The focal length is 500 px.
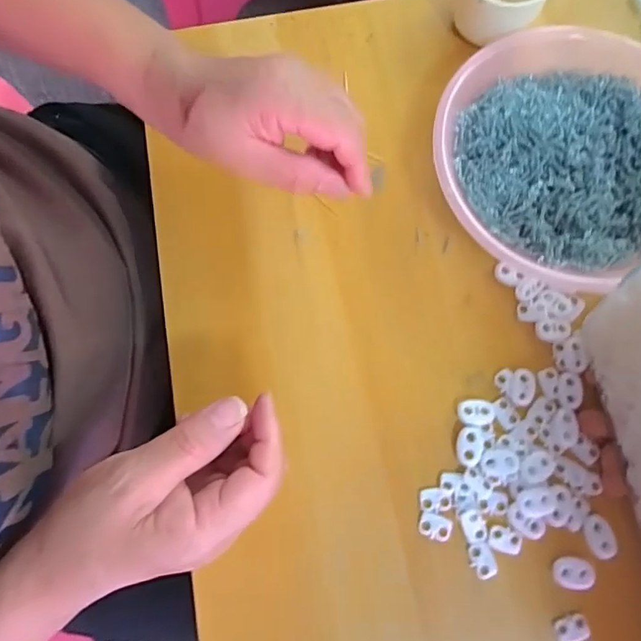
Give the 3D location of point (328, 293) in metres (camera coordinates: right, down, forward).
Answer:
(0.006, -0.019, 0.337)

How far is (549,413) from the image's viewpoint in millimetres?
301

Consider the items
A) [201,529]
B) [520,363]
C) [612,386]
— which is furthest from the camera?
[520,363]

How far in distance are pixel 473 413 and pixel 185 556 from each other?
0.173 meters

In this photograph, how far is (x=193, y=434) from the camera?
233mm

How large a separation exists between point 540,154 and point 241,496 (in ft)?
0.918

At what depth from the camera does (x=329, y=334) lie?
335 mm

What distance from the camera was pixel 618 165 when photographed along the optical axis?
321 mm

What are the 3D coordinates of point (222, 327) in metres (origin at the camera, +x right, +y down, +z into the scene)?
(-0.065, 0.004, 0.339)

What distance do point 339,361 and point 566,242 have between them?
16.9cm

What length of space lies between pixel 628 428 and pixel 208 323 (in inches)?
10.30

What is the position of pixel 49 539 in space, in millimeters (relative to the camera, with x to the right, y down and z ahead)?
(-115, 93, 225)

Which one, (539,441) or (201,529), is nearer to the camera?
(201,529)

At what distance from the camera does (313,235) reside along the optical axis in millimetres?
335

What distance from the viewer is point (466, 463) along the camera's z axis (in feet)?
0.964

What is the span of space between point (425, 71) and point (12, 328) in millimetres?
325

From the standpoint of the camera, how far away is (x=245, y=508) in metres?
0.226

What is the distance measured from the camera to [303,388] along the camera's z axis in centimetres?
33.2

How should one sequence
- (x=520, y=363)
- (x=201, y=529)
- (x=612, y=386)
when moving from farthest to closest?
(x=520, y=363) → (x=612, y=386) → (x=201, y=529)

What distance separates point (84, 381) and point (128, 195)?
0.583 ft

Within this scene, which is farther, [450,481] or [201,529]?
[450,481]

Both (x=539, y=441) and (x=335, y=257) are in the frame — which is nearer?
(x=539, y=441)

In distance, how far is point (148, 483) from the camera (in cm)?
22.5
